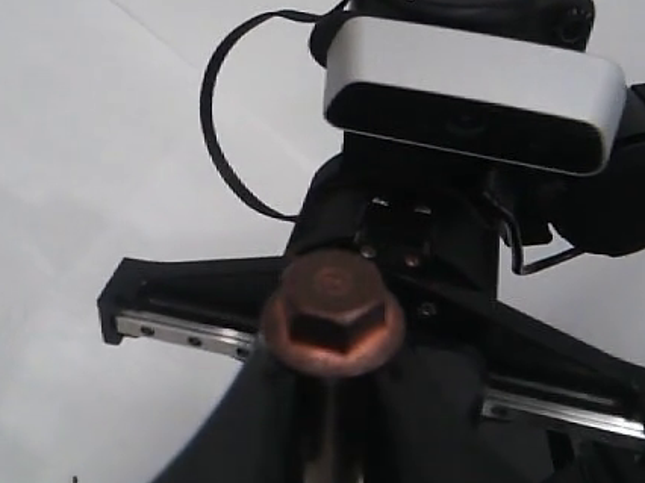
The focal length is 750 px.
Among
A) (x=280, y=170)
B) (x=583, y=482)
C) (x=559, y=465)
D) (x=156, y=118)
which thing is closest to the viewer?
(x=583, y=482)

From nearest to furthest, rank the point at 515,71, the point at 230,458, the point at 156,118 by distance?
the point at 230,458 < the point at 515,71 < the point at 156,118

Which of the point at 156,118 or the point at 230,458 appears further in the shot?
the point at 156,118

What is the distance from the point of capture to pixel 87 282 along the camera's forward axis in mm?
474

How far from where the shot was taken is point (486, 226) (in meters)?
0.228

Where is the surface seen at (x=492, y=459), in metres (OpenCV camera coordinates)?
(0.018, 0.023, 0.081)

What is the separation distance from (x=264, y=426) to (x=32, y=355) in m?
0.360

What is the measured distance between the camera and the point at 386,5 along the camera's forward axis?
8.89 inches

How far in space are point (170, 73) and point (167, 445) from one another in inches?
16.34

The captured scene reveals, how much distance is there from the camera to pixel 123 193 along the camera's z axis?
558 mm

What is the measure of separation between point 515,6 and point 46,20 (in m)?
0.531

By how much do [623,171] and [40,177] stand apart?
38.3 centimetres

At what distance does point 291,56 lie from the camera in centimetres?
73.7

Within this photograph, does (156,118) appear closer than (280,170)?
Yes

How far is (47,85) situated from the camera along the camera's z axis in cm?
58.4

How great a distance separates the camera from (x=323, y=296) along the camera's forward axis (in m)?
0.096

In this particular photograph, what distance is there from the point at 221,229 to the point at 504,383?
431mm

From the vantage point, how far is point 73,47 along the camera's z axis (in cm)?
64.6

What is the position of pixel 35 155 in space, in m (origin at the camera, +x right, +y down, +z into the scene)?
(-0.200, -0.061, 0.521)

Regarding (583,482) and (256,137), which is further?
(256,137)

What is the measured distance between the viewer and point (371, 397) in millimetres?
97

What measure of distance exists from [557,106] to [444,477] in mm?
123

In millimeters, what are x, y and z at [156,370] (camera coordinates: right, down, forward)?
(-101, 78, 464)
